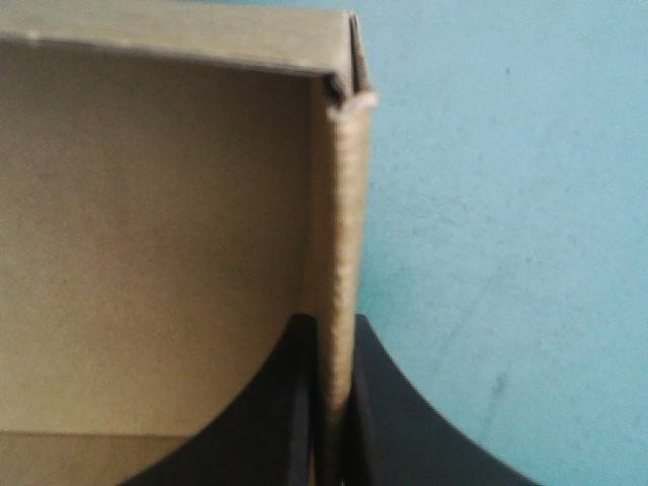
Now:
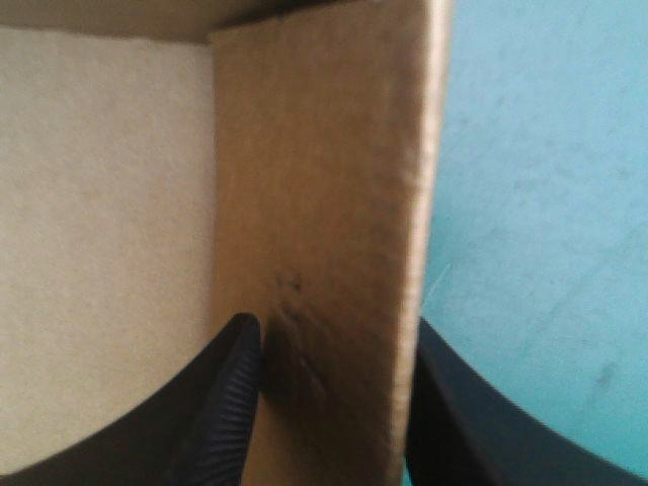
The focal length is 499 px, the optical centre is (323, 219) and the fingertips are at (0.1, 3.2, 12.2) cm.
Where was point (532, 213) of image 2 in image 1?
[427, 253]
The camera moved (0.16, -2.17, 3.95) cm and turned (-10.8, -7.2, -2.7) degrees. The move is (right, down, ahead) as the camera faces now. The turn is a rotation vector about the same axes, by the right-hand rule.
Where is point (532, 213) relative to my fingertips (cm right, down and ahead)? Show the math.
Same point in image 1: (427, 253)
Lens distortion: small
Without the rotation = (427, 253) rotated by (10.8, 7.2, 2.7) degrees = (496, 165)
Shift in y = 165 - 213 = -48 px
Pixels from centre = 165 - 219 = -54 px
Depth = (focal length · move down - pixels from centre · move ahead) / shift = (499 · (-2.17) - (-54) · 3.95) / (-48) = (-1082.83 - (-213.3)) / (-48) = -869.53 / (-48) = 18.1 cm
Right of the camera = (x - centre x) · depth / focal length = (532 - 323) · 18.1 / 499 = 7.6 cm
Down from the camera = (y - centre y) · depth / focal length = (213 - 219) · 18.1 / 499 = -0.2 cm
From the fingertips = (right, down, depth) - fingertips = (7.6, -0.2, 18.1) - (0.1, 3.2, 12.2) = (7.5, -3.4, 5.9) cm
Is that point where the fingertips would close? no
